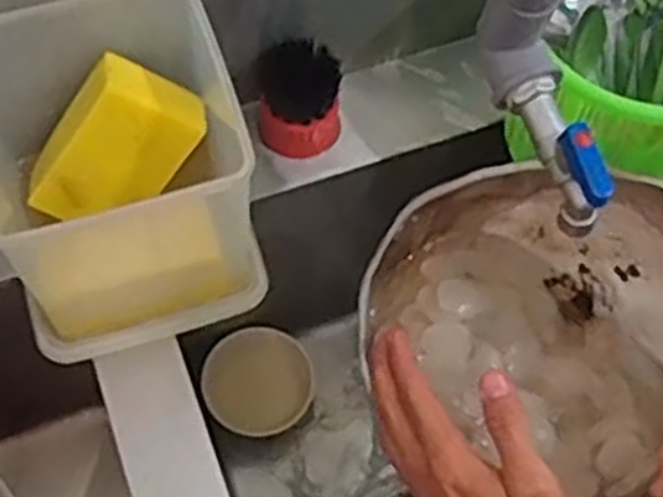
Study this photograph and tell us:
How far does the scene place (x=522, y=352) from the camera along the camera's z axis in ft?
1.782

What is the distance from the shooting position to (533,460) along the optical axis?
1.515 ft

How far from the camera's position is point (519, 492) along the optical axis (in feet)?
1.502

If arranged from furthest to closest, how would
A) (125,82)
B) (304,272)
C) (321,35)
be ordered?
(304,272)
(321,35)
(125,82)

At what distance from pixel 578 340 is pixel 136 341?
10.21 inches

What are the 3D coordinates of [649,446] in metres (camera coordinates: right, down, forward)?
(0.173, 0.107, 0.513)

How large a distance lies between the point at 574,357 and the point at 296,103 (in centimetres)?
22.9

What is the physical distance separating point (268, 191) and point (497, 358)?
0.643 feet

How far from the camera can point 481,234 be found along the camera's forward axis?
56.1 centimetres

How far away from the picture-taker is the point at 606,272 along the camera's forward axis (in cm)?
53.3

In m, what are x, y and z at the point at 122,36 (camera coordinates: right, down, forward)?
(-0.122, -0.123, 0.544)

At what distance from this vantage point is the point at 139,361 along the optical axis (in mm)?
568

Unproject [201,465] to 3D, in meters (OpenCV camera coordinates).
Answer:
(-0.075, 0.126, 0.547)

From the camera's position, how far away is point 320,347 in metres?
0.803

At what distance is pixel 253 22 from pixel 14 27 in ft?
0.476

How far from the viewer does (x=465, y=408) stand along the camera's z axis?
51.9 centimetres

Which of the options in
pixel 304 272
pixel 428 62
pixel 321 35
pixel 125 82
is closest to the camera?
pixel 125 82

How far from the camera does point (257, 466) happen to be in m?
0.801

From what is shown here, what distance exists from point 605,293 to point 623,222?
0.043 meters

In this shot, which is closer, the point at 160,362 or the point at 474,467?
the point at 474,467

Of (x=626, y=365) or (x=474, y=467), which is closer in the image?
(x=474, y=467)

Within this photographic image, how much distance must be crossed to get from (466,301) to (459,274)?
19mm
